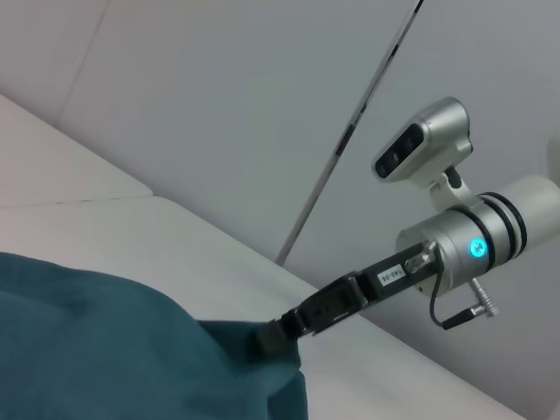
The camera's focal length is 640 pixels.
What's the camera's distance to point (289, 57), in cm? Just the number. 82.6
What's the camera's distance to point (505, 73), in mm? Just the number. 756
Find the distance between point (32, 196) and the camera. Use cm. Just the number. 64.5
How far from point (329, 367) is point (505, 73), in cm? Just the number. 39.9
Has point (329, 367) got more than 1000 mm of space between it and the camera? No
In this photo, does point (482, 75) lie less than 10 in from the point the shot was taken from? No
